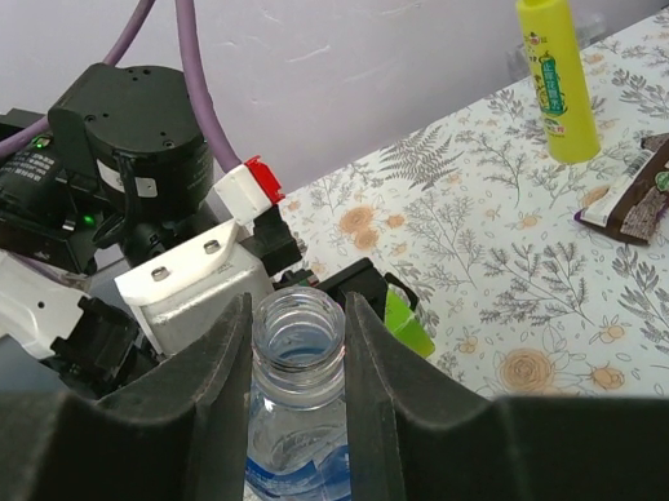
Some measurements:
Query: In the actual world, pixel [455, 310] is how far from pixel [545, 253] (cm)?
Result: About 9.5 cm
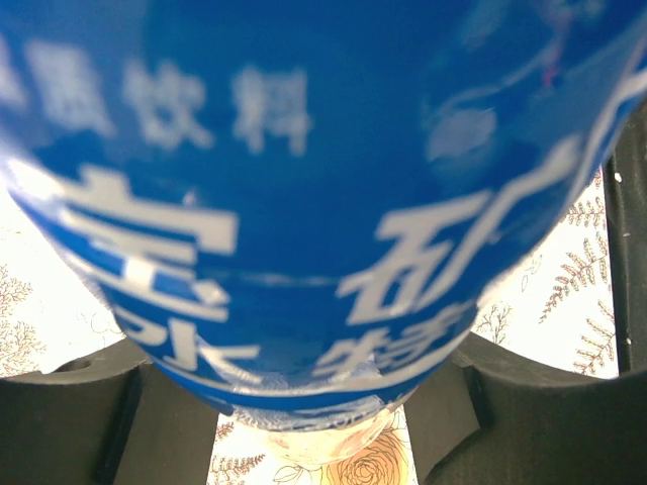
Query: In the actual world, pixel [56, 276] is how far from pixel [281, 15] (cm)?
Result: About 18.9 cm
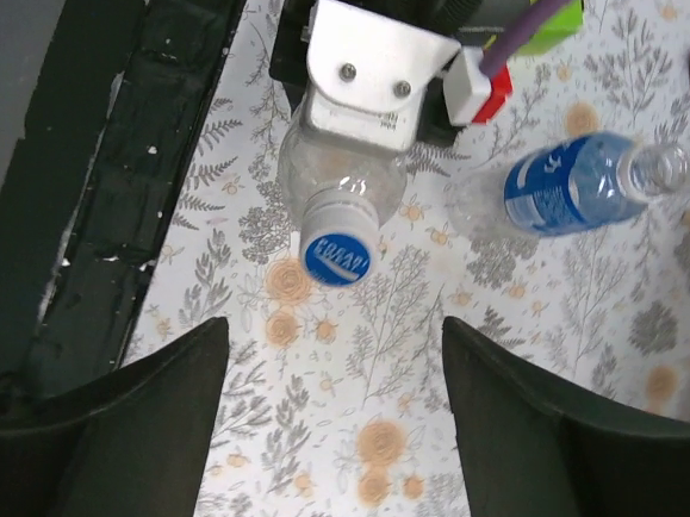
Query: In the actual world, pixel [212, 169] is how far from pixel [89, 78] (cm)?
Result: About 11.6 cm
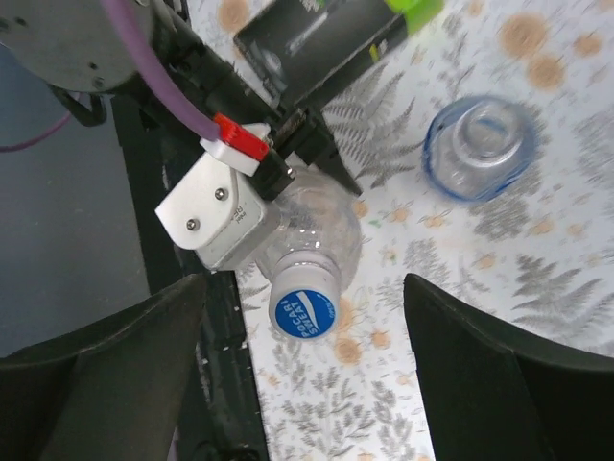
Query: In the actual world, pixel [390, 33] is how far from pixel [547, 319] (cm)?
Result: About 30.3 cm
